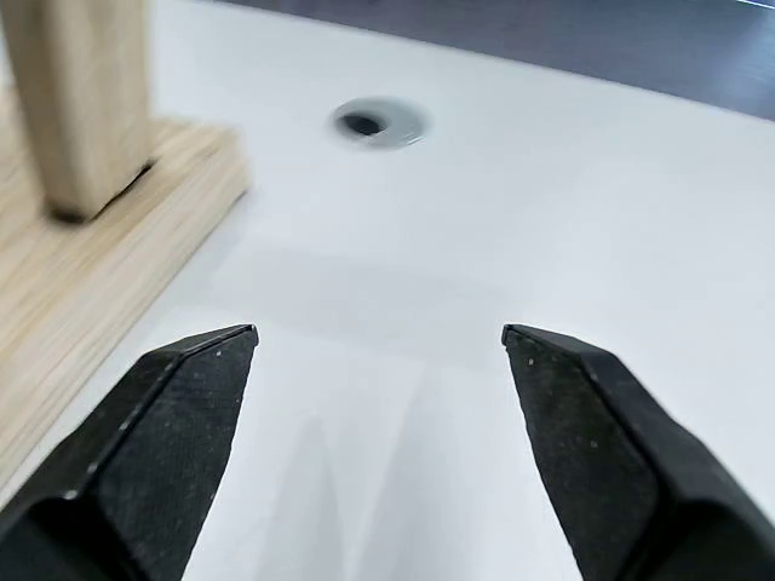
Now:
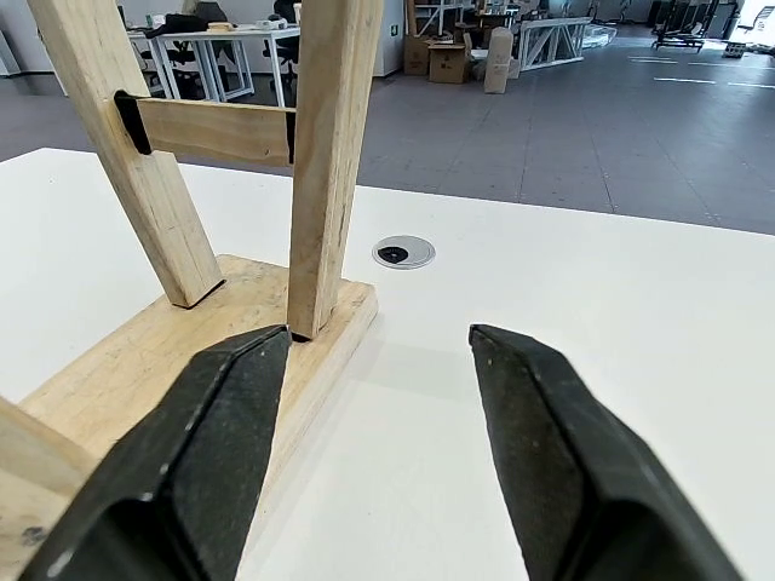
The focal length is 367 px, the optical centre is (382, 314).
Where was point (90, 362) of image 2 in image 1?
out of view
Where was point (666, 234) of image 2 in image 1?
[683, 158]
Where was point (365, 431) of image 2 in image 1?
hidden
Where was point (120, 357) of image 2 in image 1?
out of view
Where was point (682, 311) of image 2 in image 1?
[706, 263]
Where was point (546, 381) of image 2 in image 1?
on the gripper
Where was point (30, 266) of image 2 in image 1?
out of view
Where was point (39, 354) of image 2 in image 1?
out of view
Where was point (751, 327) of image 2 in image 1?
out of view
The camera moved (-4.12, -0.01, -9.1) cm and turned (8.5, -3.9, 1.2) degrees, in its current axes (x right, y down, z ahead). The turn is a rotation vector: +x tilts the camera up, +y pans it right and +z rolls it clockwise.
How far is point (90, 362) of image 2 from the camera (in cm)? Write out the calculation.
Same point in image 1: out of view, so can't triangulate
Depth by eye ≈ 21.3 cm
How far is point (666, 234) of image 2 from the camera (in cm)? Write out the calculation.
Same point in image 1: (683, 158)
Lens distortion: small
With the camera's turn undone = (683, 158) rotated by (-8.5, 3.9, -1.2) degrees = (707, 205)
Shift in x = 707 − 666 = 41 px
Pixels from centre = 707 − 382 = 325 px
Depth = (focal length × move right − pixels from centre × move ahead) / shift = (367 × (-4.12) − 325 × (-9.1)) / 41 = (-1512.04 − (-2957.5)) / 41 = 1445.46 / 41 = 35.3 cm
